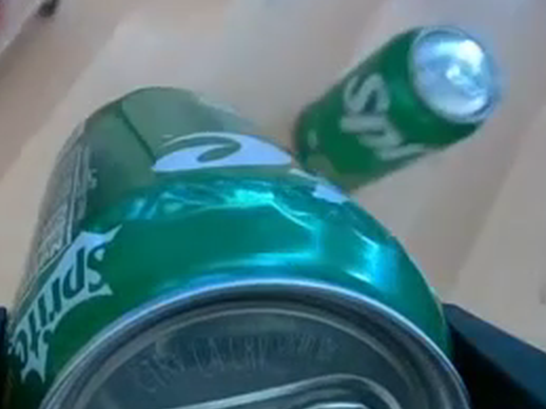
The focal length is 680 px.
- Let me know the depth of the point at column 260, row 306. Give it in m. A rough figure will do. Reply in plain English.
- The point at column 260, row 306 appears at a camera distance of 0.08 m.
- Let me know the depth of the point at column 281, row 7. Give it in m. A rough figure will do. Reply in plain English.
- The point at column 281, row 7 appears at a camera distance of 0.49 m.
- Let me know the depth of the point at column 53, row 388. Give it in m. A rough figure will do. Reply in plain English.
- The point at column 53, row 388 appears at a camera distance of 0.07 m.
